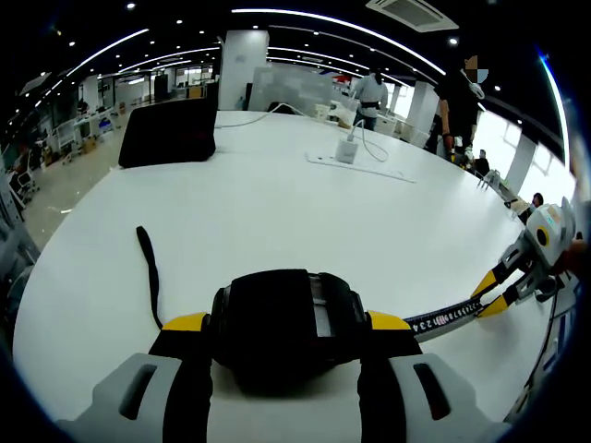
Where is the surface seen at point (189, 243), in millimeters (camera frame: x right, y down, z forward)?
(-115, 20, 200)

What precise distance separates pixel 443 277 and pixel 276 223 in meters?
0.25

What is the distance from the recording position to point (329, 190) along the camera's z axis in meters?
0.33

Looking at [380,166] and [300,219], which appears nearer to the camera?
[300,219]

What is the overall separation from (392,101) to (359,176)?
6888 mm

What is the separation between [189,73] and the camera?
3631 millimetres

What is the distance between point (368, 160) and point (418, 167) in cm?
28.0

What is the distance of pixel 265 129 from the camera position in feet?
1.95

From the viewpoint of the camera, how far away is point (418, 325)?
14.5cm

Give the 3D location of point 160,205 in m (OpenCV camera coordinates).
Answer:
(-0.192, -0.029, 0.240)

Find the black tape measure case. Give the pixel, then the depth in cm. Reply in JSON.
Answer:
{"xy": [285, 318], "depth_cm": 7.3}

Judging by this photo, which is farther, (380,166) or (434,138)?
(434,138)

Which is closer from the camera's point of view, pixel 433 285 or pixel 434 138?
pixel 433 285

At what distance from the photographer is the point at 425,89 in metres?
3.71

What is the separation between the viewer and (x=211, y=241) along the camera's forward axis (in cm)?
20.8

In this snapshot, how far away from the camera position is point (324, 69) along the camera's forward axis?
4.77 m

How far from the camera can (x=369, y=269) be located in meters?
0.21

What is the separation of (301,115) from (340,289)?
3.518 ft
